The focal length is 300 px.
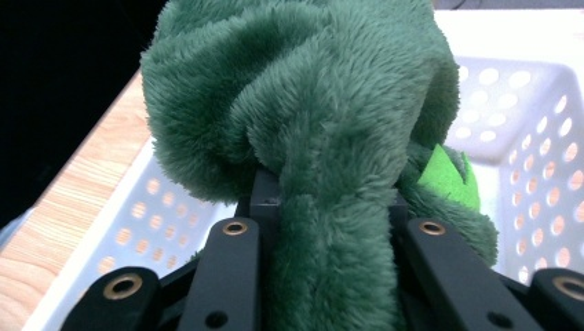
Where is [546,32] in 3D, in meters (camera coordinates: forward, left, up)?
(0.269, -0.230, 0.120)

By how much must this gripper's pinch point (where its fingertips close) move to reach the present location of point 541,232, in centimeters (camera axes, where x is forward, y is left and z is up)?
(3.3, -11.4, -2.6)

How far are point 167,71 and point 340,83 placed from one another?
4.8 centimetres

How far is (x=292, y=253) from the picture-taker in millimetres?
71

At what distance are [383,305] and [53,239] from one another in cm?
28.2

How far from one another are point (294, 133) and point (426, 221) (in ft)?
0.131

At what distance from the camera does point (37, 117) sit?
80.2 cm

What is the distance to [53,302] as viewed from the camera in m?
0.127

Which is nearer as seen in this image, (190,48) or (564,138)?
(190,48)

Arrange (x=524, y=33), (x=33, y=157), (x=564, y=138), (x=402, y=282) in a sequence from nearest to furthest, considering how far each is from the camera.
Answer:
1. (x=402, y=282)
2. (x=564, y=138)
3. (x=524, y=33)
4. (x=33, y=157)

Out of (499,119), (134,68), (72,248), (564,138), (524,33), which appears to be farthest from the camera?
(134,68)

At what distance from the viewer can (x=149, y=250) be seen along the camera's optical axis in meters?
0.172

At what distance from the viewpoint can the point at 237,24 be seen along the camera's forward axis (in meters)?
0.080

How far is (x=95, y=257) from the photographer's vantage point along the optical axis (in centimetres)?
14.1

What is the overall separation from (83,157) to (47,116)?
0.726 metres

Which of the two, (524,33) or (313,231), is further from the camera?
(524,33)

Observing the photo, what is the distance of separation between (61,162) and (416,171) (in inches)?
42.38

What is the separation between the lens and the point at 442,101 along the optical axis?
0.286 ft

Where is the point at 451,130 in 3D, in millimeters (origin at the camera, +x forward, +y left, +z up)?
(203, -109, 24)

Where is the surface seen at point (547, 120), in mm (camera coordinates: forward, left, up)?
(158, -136, 24)

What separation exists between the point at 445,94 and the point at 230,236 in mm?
71

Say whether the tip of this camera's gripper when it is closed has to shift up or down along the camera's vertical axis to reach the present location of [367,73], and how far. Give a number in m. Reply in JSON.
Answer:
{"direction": "up", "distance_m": 0.028}

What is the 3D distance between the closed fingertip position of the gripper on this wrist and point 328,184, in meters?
0.041

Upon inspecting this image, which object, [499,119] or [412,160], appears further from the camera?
[499,119]

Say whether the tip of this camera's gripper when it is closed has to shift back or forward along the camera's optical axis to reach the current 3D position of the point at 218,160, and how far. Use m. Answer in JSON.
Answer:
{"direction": "back", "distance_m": 0.017}

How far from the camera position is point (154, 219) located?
0.174 m

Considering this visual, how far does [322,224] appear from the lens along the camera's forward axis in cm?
6.9
